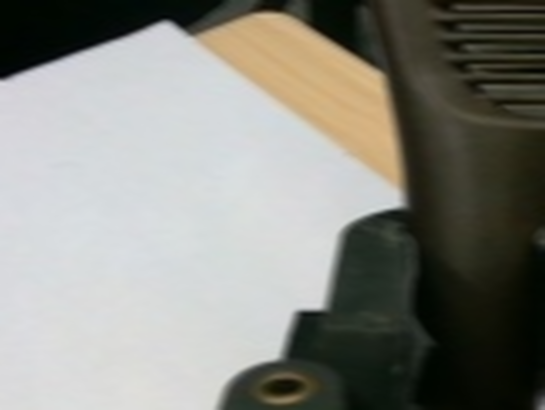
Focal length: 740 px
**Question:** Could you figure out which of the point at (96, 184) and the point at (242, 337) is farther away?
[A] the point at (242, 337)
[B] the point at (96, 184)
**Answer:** B

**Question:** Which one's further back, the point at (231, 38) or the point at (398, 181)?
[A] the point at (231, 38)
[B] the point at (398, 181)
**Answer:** A

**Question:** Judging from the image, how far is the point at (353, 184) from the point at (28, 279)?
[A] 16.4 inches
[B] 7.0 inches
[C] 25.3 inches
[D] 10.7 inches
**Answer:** B

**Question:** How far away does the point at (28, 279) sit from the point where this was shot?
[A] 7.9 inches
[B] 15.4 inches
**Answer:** B

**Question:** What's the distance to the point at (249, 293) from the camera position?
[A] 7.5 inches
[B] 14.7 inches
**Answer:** B

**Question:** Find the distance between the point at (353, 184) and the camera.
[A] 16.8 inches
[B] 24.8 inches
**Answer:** A

